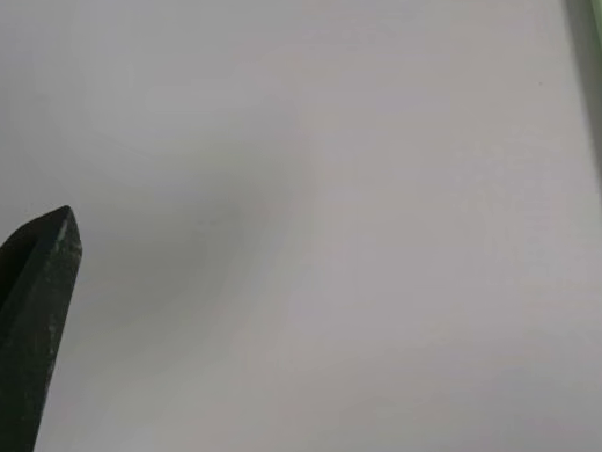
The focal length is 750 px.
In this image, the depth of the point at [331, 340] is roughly 0.278 metres.
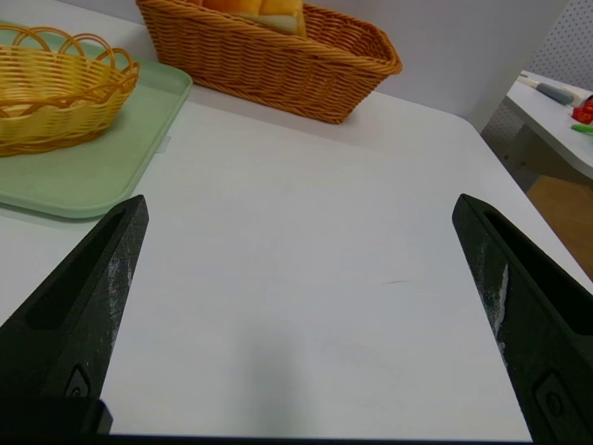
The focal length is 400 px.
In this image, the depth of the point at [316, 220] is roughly 0.327 metres.
